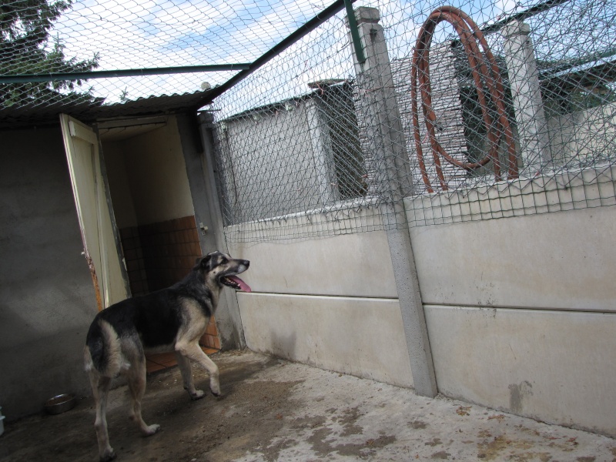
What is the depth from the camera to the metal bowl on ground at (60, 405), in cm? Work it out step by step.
Opposite edges: (44, 408), (75, 398)
Real size parallel to the image plane ≈ 33.0 cm
Apparent size = √((75 − 44)² + (408 − 398)²) = 33 px
Focal length ≈ 530 px
Depth = focal length × real size / apparent size = 530 × 33.0 / 33 = 530.0 cm
